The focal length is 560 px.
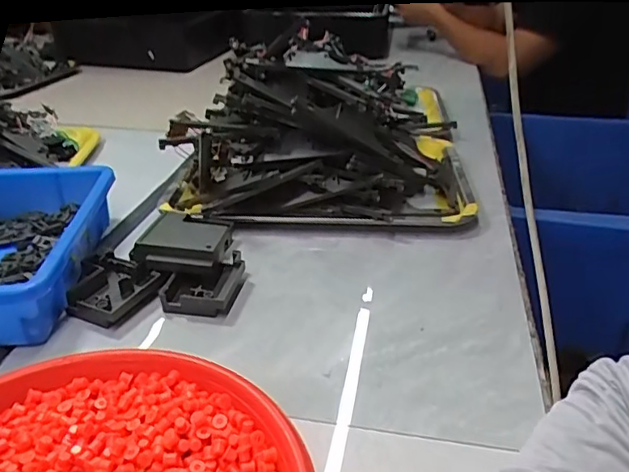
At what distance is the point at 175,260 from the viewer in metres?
0.49

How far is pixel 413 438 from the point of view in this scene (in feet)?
1.18

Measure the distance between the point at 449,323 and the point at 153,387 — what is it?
0.779 ft

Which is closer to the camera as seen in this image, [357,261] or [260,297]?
[260,297]

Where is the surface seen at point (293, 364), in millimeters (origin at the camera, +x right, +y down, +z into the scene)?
(-16, 96, 419)

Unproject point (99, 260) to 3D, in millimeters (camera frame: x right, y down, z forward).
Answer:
(-204, 23, 528)

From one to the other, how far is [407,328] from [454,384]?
68mm

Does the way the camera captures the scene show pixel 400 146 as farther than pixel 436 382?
Yes

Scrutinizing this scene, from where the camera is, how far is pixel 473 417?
14.62 inches

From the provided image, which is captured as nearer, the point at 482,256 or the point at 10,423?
the point at 10,423

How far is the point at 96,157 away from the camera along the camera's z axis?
0.83m

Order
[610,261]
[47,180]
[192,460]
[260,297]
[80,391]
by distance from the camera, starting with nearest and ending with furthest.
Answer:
[192,460] → [80,391] → [260,297] → [47,180] → [610,261]

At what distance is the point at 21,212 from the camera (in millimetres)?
610

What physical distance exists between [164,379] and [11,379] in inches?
3.80

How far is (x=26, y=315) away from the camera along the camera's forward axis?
42.4cm

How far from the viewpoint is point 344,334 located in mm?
441

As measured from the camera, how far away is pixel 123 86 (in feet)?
3.55

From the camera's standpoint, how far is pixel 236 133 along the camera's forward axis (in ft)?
2.04

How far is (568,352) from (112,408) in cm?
70.4

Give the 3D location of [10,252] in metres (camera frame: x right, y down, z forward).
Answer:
(-0.302, 0.016, 0.553)

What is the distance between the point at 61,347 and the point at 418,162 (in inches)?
16.86

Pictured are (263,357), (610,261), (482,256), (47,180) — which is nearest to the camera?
(263,357)

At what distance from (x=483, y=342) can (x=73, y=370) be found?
30.3 centimetres
